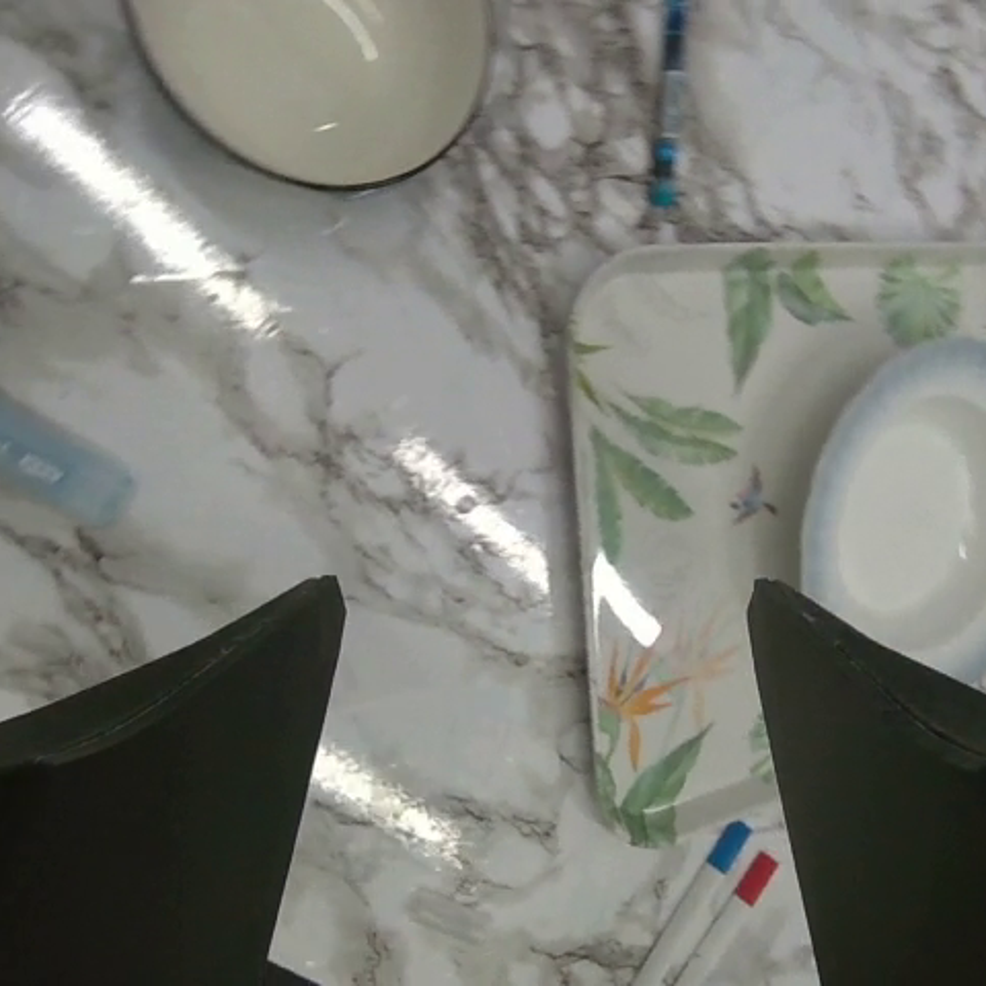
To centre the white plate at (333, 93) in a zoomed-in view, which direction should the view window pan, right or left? left
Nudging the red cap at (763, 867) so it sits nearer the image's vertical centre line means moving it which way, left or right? left
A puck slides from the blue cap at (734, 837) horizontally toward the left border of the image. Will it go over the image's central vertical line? yes
